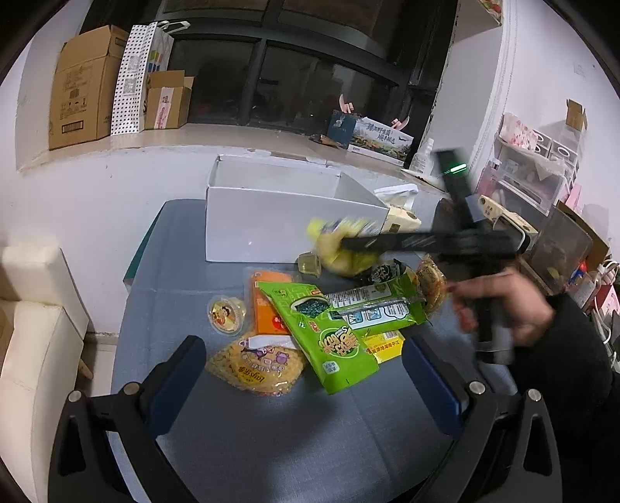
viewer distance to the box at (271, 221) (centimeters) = 32.8
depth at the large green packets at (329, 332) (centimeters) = 23.7
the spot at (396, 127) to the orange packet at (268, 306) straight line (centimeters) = 99.5
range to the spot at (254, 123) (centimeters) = 89.6
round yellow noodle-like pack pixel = (256, 366)
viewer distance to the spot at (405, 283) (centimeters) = 28.7
